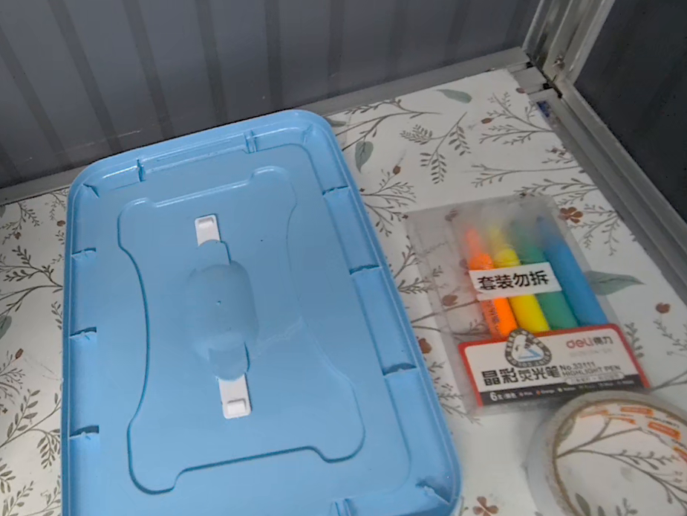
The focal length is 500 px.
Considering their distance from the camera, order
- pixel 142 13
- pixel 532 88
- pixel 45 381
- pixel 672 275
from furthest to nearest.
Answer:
pixel 532 88
pixel 672 275
pixel 142 13
pixel 45 381

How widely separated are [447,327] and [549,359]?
0.06 m

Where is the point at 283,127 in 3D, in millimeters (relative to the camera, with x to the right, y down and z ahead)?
(-58, -112, 467)

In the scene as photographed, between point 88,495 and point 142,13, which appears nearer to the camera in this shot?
point 88,495

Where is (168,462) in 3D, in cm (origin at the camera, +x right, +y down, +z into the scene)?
(-11.4, 12.8, 31.0)

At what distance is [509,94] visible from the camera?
1.647 feet

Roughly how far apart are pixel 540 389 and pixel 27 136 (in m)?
0.46

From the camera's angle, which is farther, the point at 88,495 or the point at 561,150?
the point at 561,150

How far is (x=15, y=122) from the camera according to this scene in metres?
0.41

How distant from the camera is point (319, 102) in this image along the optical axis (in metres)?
0.52

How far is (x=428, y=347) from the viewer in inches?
14.65

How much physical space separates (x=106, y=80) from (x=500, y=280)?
13.86 inches

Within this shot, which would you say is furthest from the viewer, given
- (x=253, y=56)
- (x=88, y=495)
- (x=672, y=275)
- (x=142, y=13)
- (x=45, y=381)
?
(x=253, y=56)

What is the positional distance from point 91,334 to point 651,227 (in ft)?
1.38

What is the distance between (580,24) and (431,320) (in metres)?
0.31

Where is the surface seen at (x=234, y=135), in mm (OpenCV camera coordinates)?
(-101, -106, 456)

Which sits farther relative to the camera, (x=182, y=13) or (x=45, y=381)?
(x=182, y=13)

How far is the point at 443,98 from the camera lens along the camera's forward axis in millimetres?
499

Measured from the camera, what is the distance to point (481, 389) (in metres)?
0.34

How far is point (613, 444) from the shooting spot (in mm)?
348

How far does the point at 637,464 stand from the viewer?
0.34m

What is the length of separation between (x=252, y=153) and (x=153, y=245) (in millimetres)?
122

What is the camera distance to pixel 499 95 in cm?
50.0
